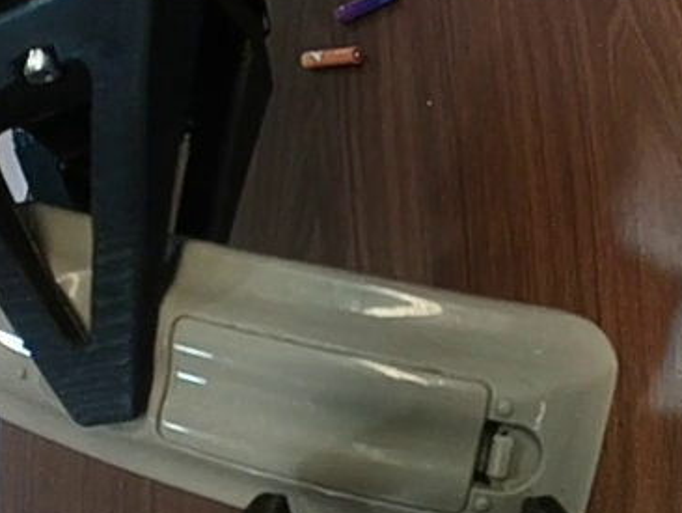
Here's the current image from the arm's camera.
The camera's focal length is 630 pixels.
(1) How far away from the viewer does the spot at pixel (228, 110) sit?
Solution: Somewhere near 132 mm.
(2) How far away from the viewer does the spot at pixel (412, 187) sit?
Solution: Somewhere near 314 mm.
(3) How far away from the viewer does the remote control located at (327, 377) sit?
Solution: Somewhere near 104 mm.
(4) How far away from the viewer does the cover latch located at (509, 448) sit?
Solution: Somewhere near 98 mm.
(5) How far away from the viewer does the spot at pixel (643, 235) sit?
Solution: Somewhere near 234 mm.
(6) How far away from the viewer does the spot at pixel (69, 32) sit?
Solution: Somewhere near 91 mm.
